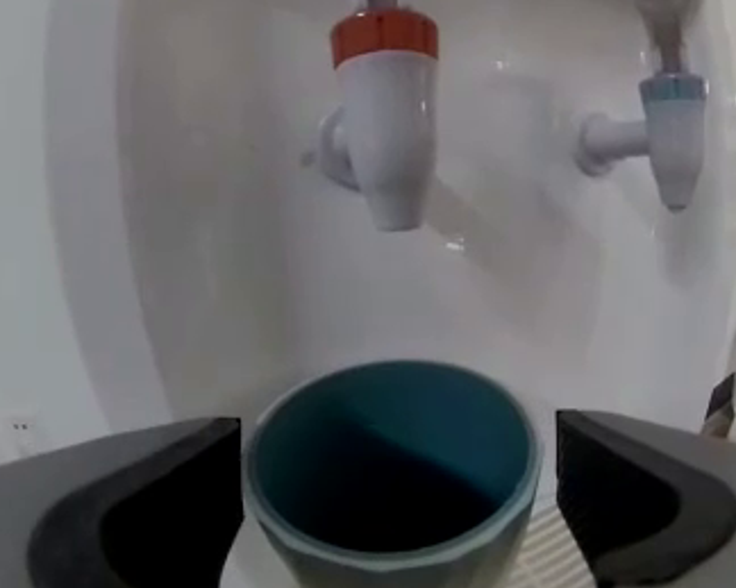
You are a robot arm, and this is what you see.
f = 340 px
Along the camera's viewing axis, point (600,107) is 126 millimeters out.
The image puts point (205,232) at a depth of 111 millimeters.
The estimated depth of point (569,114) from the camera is 125 millimeters.
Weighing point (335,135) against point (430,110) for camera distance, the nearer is point (430,110).
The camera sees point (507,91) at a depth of 118 millimeters.
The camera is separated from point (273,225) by 117 millimeters.
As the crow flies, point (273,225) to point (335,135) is 39 millimeters.
